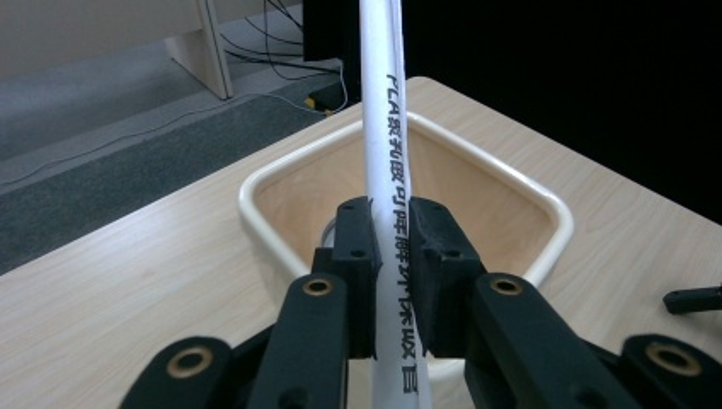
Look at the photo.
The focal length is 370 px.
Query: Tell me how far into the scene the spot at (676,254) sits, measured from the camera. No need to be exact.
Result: 39 cm
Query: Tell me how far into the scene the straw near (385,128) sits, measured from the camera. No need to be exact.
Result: 12 cm
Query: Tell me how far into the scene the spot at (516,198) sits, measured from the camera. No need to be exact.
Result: 25 cm
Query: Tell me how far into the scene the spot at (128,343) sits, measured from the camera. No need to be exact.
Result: 30 cm
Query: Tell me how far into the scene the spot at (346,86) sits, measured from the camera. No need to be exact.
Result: 160 cm
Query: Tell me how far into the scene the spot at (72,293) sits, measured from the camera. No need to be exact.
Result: 33 cm
